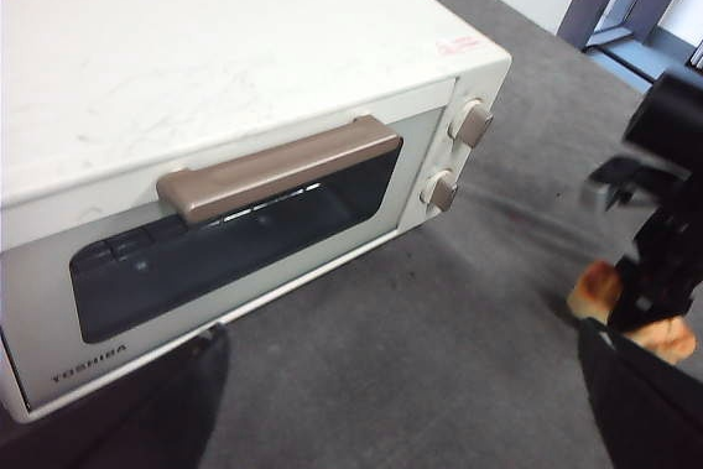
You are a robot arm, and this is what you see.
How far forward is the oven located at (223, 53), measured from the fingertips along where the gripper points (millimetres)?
About 226 mm.
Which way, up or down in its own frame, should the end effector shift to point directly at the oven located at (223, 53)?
Up.
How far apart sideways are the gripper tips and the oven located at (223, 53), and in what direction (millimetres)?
105 mm left.
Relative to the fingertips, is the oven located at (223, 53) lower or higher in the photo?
Higher.
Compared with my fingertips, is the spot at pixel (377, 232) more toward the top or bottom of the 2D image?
Top.
